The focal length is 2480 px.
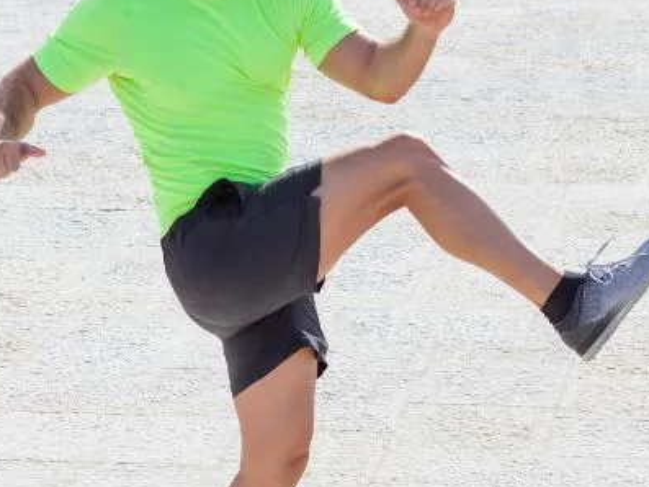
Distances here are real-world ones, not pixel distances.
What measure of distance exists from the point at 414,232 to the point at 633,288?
362 centimetres

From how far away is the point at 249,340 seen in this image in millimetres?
4286

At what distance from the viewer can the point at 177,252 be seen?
4250 mm

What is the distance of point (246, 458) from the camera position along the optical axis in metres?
4.35

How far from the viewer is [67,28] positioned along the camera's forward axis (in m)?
4.32

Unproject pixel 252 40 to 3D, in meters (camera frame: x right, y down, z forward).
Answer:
(-0.12, -0.35, 4.27)

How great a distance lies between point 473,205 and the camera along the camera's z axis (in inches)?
168

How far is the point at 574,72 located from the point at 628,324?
3846 mm

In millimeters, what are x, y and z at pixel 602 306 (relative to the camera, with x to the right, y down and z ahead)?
(494, 112, 4423)

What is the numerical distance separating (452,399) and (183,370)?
0.77m

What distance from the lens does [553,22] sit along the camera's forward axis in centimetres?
1207

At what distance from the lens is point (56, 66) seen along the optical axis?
14.2 feet

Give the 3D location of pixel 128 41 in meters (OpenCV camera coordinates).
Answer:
(-0.34, -0.35, 4.27)

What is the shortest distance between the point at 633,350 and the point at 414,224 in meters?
1.55

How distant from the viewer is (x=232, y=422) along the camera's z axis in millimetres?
6173

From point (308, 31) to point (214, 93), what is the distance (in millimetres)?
206

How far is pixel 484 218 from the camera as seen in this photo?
425 centimetres
